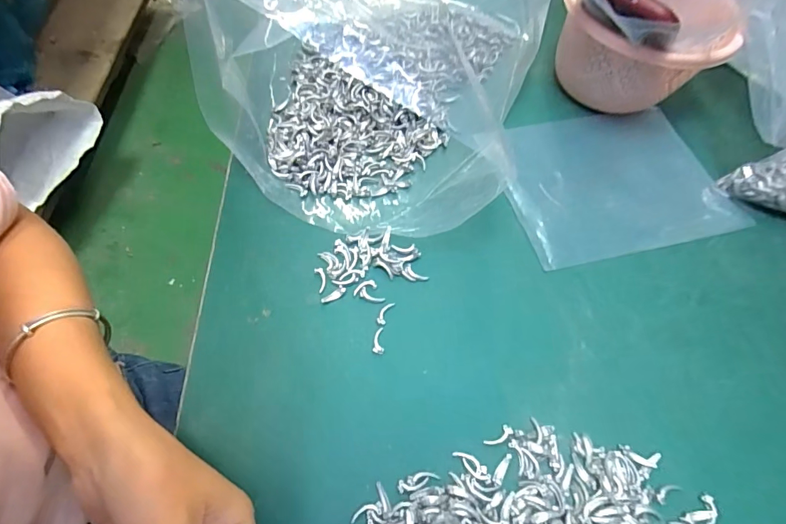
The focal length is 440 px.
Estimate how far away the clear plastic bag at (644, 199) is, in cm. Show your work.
Opposite edges: (505, 131), (752, 224)
True size ≈ 24.2 cm
Size in the image = sqrt((752 - 505)^2 + (224 - 131)^2) = 264 px
Distance = focal length * true size / size in the image = 440 * 24.2 / 264 = 40.3 cm
